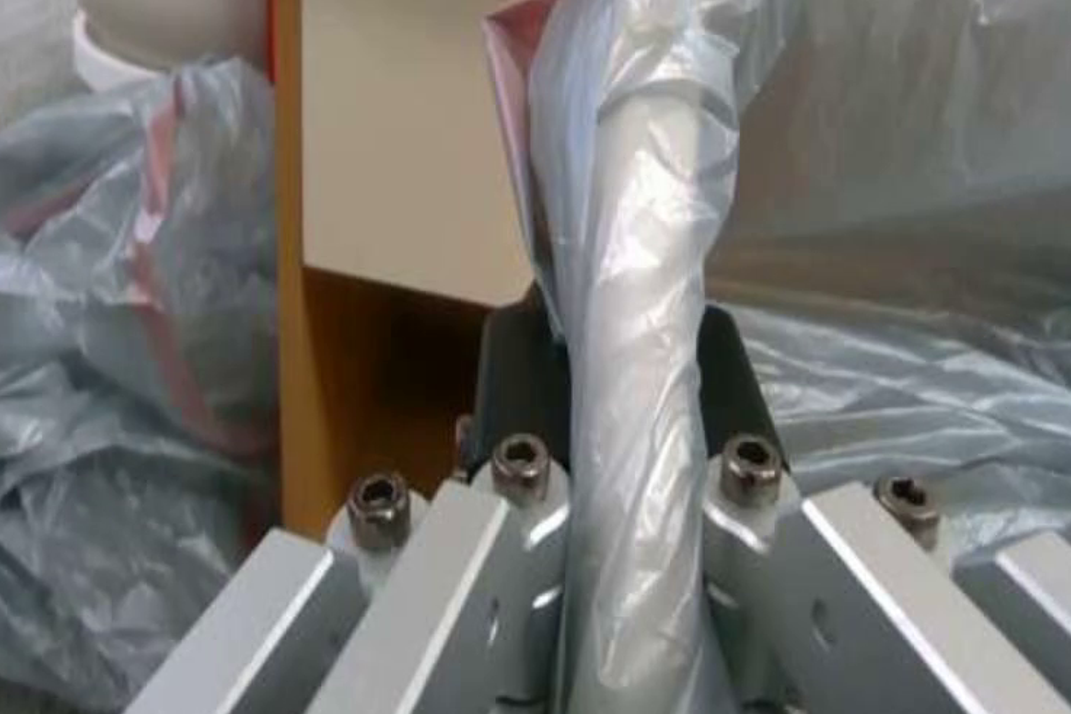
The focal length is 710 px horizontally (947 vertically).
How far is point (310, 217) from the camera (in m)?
0.352
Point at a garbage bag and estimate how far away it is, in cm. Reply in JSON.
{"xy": [53, 495], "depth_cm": 39.7}
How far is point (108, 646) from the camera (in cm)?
35.5
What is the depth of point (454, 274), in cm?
35.7
